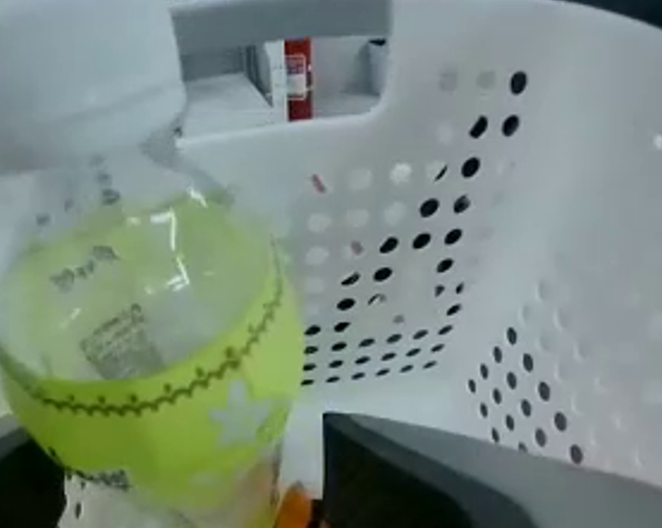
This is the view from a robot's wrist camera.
[request] Does the spot at (x=242, y=111) or the spot at (x=481, y=352) sit farther from the camera? Reply in plain English.
[reply] The spot at (x=242, y=111) lies farther out.
[request] Need the farther of the spot at (x=199, y=77) and the spot at (x=407, y=266) from the camera. Reply in plain English.
[reply] The spot at (x=199, y=77), by depth.
[request] Tell me how far into the scene the spot at (x=402, y=383) sits, measured from the camera. Answer in mm. Reply in plain English.
[reply] 222 mm or so.
[request] The spot at (x=292, y=53) — depth? Answer in mm. Reply in plain English.
[reply] 1292 mm, roughly.
[request] Camera-to-spot at (x=185, y=127) range? Answer in mm. Reply in plain English.
[reply] Close to 1109 mm.
